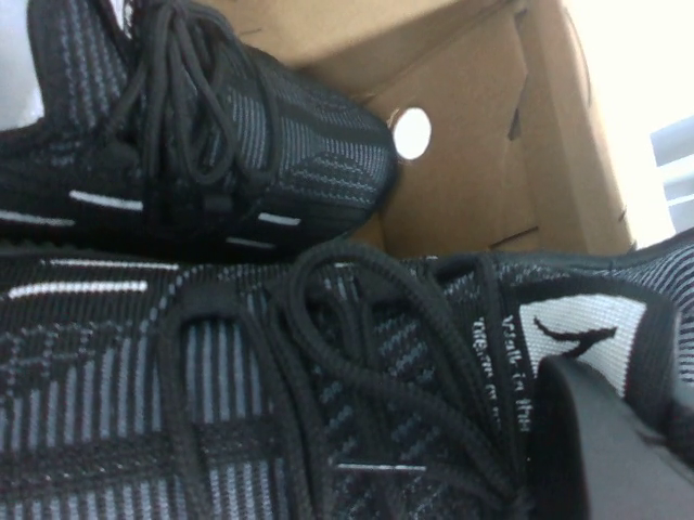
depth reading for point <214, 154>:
178 mm
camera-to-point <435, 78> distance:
304 mm
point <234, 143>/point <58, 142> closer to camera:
point <58, 142>
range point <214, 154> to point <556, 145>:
142 mm
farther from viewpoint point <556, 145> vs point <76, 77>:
point <556, 145>
